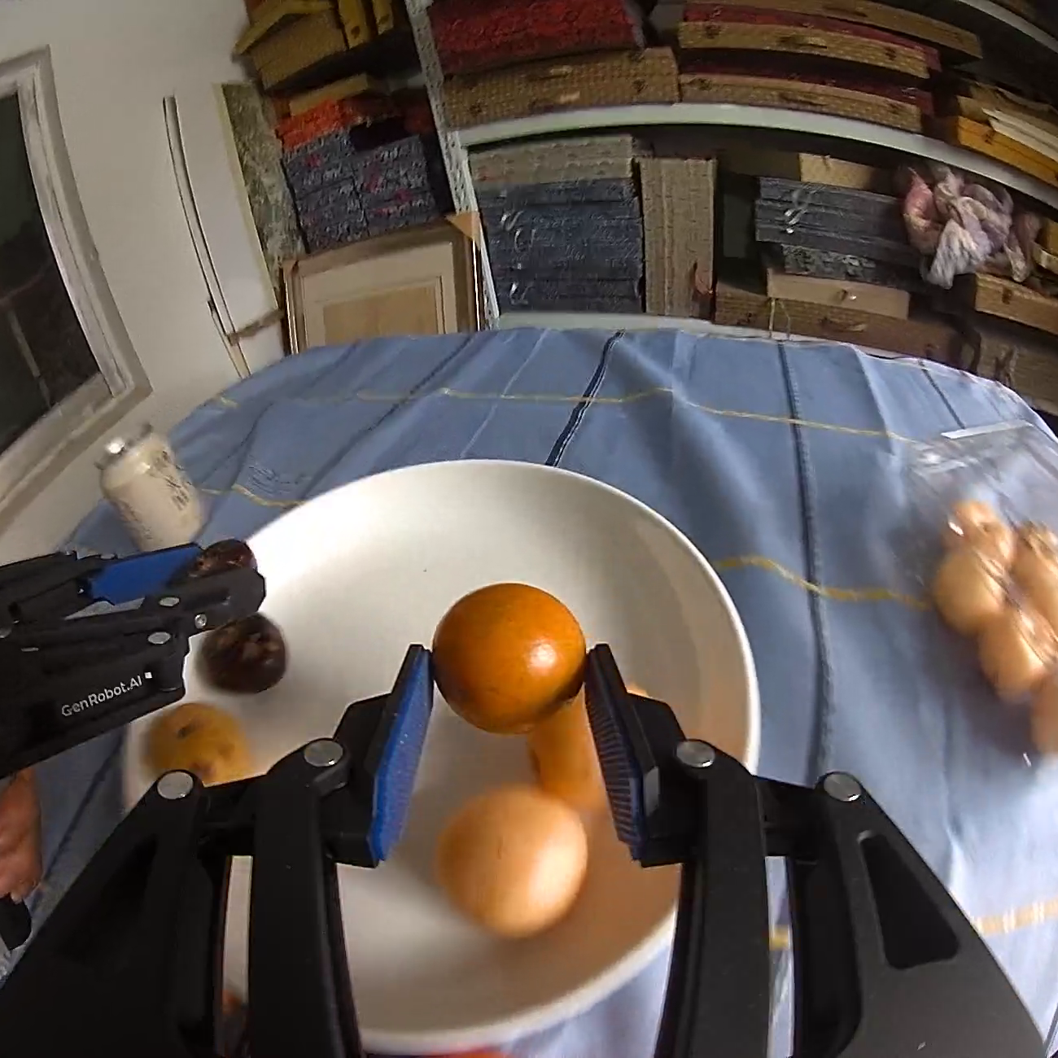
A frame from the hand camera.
the orange fruit at [507, 648], width
Tell me briefly.
Probably around 1.4 in.

Which has the lower depth value, the orange fruit at [507, 648] or the white plate at [362, 570]? Tell me briefly.
The orange fruit, I think.

